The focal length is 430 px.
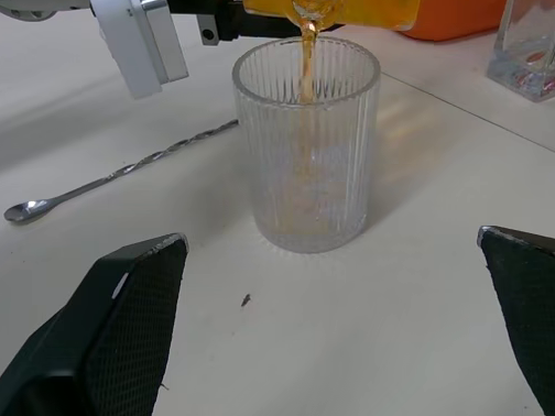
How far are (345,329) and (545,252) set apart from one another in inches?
5.42

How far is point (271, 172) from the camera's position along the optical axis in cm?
20.8

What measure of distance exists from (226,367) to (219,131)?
18.3 centimetres

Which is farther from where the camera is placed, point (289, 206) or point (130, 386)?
point (289, 206)

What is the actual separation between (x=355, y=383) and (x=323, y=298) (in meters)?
0.046

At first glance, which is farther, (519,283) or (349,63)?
(349,63)

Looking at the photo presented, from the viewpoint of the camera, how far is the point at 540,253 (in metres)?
0.077

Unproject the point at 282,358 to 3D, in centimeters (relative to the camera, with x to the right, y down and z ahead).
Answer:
(0.3, 6.8, 19.4)

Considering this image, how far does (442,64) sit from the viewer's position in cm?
38.0

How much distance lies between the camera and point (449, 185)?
0.268 meters

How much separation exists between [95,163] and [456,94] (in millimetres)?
280

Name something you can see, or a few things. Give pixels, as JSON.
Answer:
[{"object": "glass", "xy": [305, 148]}]

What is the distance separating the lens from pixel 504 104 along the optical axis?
0.329 meters

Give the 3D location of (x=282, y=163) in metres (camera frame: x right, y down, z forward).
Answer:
(0.003, -0.021, 0.200)

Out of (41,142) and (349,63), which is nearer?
(349,63)

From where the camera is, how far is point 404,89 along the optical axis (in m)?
0.354

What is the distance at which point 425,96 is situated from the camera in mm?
345

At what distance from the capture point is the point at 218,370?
0.630ft
